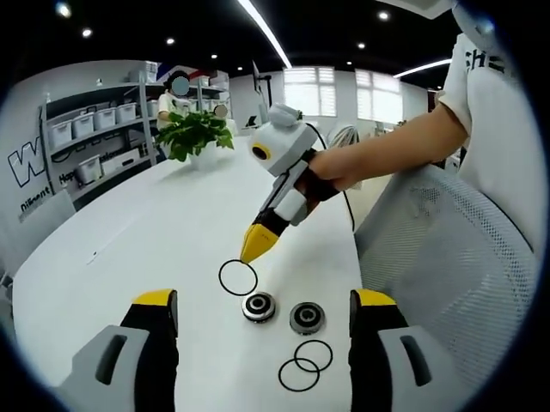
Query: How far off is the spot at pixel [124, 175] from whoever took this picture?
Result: 77.5 inches
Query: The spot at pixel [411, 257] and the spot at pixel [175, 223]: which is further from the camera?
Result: The spot at pixel [175, 223]
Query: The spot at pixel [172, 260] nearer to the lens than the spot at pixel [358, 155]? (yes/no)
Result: No
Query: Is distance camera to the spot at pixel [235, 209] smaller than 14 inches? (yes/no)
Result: No
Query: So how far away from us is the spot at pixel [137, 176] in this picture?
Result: 36.3 inches
